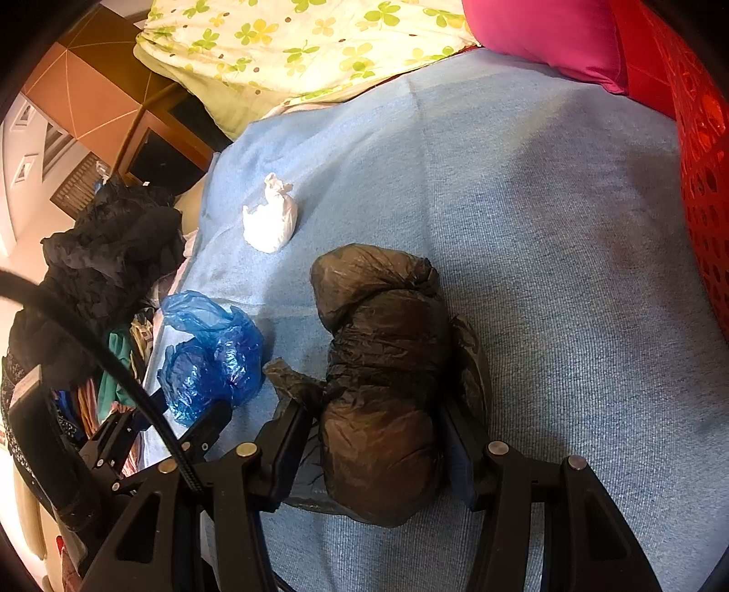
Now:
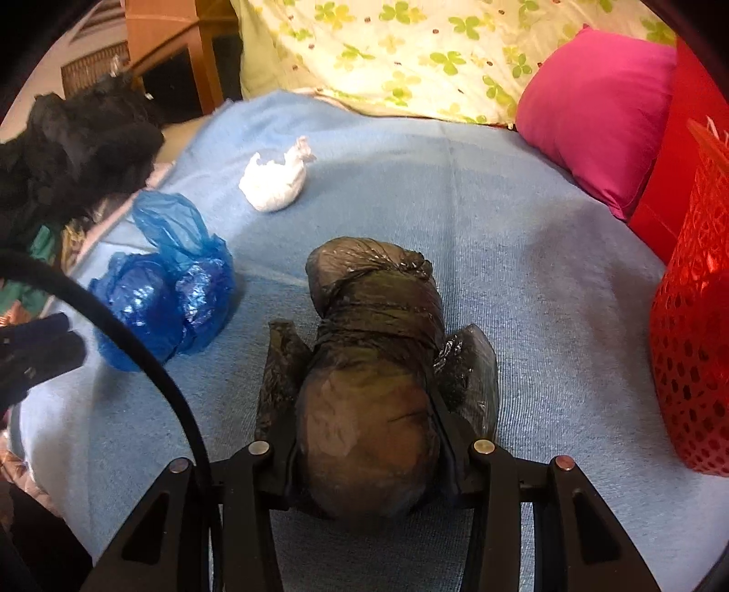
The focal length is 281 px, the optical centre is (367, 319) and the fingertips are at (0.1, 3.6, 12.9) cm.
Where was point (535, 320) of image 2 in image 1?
[534, 268]
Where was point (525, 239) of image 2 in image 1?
[504, 173]
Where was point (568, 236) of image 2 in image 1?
[559, 142]
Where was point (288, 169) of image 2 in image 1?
[274, 206]
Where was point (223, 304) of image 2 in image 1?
[253, 359]
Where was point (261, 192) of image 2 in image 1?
[264, 236]
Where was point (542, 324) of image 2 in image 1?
[544, 269]
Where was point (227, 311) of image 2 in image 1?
[260, 361]
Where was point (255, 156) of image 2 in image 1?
[245, 207]
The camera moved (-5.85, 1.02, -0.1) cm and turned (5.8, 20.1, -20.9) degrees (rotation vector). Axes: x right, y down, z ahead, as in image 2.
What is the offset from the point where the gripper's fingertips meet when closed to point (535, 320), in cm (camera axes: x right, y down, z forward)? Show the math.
Match in image 1: (534, 268)
Lens distortion: large, but it mostly cancels out here
Without the rotation = (534, 268) rotated by (-5.8, -20.1, 20.9) degrees = (422, 339)
Shift in x = 422 - 535 = -113 px
Pixels from centre = 422 - 367 = 55 px
Depth = (focal length · move right - pixels from centre · move ahead) / shift = (281 · (-5.85) - 55 · (-0.1)) / (-113) = (-1643.85 - (-5.5)) / (-113) = -1638.35 / (-113) = 14.5 cm
Right of the camera ≈ 10.0 cm
Down from the camera ≈ 0.0 cm
Offset = (right, down, depth) - fingertips = (10.0, 0.0, 14.5) - (0.1, 3.6, 12.9) = (9.9, -3.6, 1.6) cm
Between the fingers? no
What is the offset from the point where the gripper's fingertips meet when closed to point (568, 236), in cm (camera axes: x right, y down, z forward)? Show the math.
Match in image 1: (559, 142)
Lens distortion: too large to triangulate
Depth ≈ 18.7 cm
Right of the camera ≈ 17.3 cm
Down from the camera ≈ -7.2 cm
Offset = (right, down, depth) - fingertips = (17.3, -7.2, 18.7) - (0.1, 3.6, 12.9) = (17.2, -10.8, 5.8) cm
Between the fingers? no
